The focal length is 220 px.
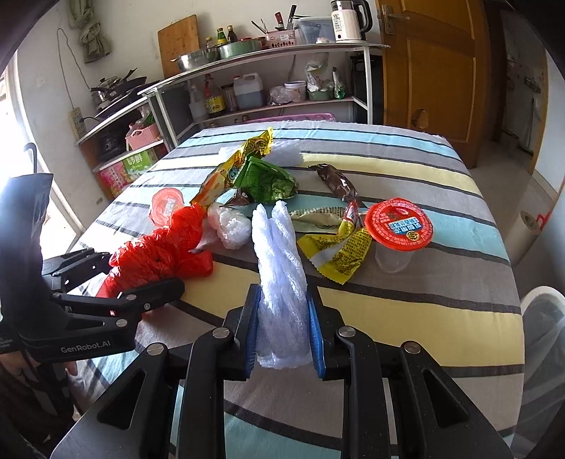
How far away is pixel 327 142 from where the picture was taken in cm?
31.9

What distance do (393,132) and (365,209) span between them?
249mm

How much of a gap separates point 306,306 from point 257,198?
141 millimetres

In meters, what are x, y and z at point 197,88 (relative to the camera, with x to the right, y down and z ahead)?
(-0.501, -0.902, 1.016)

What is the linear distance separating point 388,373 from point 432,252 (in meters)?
0.126

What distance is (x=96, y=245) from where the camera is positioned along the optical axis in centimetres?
24.0

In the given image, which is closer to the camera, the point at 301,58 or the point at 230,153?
the point at 230,153

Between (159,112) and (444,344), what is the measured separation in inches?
49.34

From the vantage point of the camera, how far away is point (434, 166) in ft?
0.774

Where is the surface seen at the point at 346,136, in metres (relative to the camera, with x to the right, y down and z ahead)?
(0.112, -0.171, 0.329)

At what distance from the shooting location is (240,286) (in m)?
0.161

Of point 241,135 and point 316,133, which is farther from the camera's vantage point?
point 241,135

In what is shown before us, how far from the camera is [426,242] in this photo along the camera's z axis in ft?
0.361

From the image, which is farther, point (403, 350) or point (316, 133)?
point (316, 133)

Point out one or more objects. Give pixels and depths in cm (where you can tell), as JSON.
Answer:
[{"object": "white foam net sleeve", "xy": [281, 268]}, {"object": "clear plastic wad", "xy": [230, 226]}, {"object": "white bin", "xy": [544, 318]}, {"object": "red-lidded cup", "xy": [399, 230], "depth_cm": 12.0}, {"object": "wooden door", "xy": [438, 71]}]

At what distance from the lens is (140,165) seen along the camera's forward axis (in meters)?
1.107

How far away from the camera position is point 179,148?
447 mm

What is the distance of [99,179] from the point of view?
1110 mm
